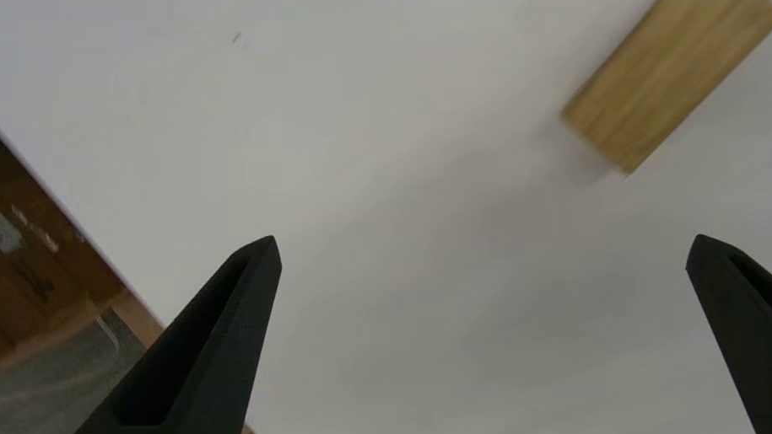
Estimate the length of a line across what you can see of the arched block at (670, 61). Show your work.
Actual size ≈ 2.9 cm
Edge pixels: (635, 27), (706, 97)
Size in the image = √((706 − 635)² + (97 − 27)²) = 100 px
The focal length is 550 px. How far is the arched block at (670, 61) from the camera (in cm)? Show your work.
Depth = focal length × actual size / size in the image = 550 × 2.9 / 100 = 15.9 cm
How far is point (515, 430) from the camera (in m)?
0.27
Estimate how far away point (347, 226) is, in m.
0.24
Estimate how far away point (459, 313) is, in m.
0.25
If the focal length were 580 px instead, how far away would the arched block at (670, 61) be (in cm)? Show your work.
Depth = focal length × actual size / size in the image = 580 × 2.9 / 100 = 16.8 cm
